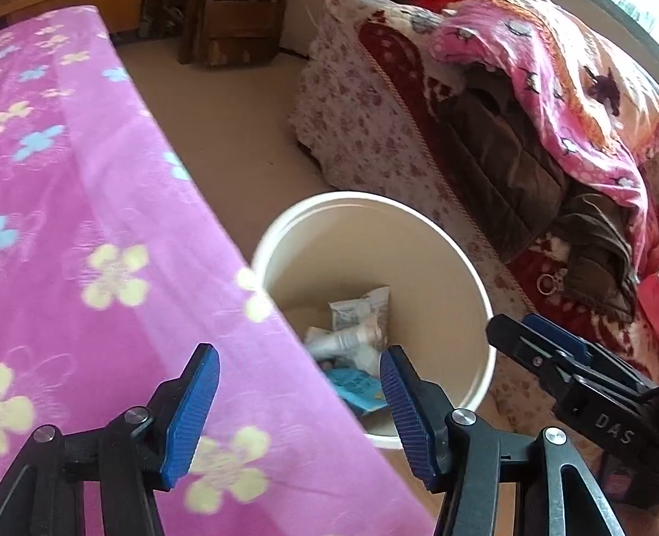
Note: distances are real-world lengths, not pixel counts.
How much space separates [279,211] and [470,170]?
47.4 centimetres

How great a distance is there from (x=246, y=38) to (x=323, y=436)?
54.28 inches

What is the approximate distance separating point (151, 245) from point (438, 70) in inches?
22.33

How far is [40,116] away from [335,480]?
12.98 inches

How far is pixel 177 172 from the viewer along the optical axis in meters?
0.192

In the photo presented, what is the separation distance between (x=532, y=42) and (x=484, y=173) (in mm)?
262

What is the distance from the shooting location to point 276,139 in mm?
949

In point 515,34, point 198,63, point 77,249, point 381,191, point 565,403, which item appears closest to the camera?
point 565,403

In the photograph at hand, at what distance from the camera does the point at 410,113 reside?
563 mm

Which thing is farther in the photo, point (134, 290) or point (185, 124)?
point (185, 124)

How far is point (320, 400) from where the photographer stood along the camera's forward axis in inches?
5.83

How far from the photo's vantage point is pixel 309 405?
14.4 centimetres

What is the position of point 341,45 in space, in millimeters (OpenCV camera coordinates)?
(38, -508, 639)

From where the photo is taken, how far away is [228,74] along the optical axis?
110.1 cm

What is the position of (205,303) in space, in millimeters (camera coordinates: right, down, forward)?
(-59, 17, 152)

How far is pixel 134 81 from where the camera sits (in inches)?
36.10

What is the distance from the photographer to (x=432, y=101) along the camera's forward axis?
1.746ft

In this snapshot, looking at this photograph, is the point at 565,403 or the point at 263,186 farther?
the point at 263,186

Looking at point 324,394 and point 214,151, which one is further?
point 214,151

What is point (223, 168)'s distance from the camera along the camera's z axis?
823mm

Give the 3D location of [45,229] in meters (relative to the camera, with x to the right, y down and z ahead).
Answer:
(-0.158, -0.023, 0.135)

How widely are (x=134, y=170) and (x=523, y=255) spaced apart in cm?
54.2

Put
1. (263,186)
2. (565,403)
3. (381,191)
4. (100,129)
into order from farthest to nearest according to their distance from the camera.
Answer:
(263,186), (381,191), (100,129), (565,403)
